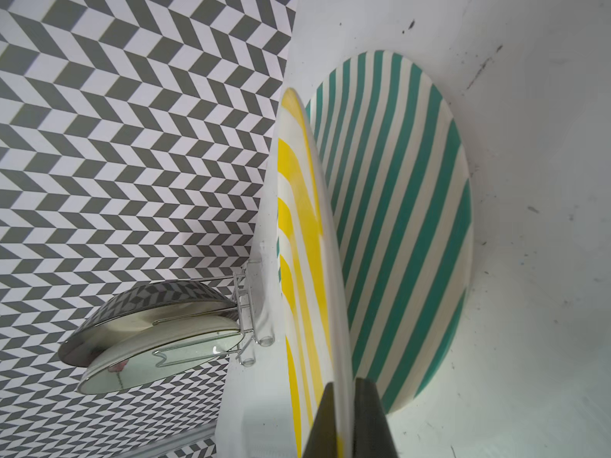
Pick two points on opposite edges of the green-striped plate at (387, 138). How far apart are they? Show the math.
Real span: about 19.8 cm
Edge pixels: (371, 52), (430, 379)
Apparent span = sqrt((430 - 371)^2 + (379 - 52)^2) = 332 px
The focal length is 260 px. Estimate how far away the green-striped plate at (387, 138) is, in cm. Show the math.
Depth = focal length * real span / apparent span = 260 * 19.8 / 332 = 15.5 cm
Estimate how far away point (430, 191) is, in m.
0.143
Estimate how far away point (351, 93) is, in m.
0.200
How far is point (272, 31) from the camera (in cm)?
29.9
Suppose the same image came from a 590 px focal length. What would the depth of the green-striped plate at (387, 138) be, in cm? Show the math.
Depth = focal length * real span / apparent span = 590 * 19.8 / 332 = 35.2 cm
